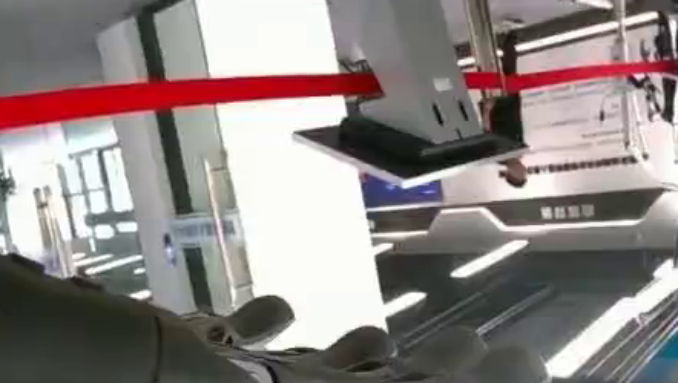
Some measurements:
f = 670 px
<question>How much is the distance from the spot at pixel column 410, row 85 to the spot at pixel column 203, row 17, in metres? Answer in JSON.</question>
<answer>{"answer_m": 2.22}</answer>
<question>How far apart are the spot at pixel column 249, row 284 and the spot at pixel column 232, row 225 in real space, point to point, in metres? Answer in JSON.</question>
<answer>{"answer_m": 0.31}</answer>
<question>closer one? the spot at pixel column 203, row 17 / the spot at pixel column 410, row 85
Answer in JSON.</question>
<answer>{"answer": "spot at pixel column 410, row 85"}</answer>
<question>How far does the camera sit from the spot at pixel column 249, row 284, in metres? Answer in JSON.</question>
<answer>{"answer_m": 3.43}</answer>
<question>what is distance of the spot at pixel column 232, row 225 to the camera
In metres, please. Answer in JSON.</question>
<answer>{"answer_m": 3.42}</answer>
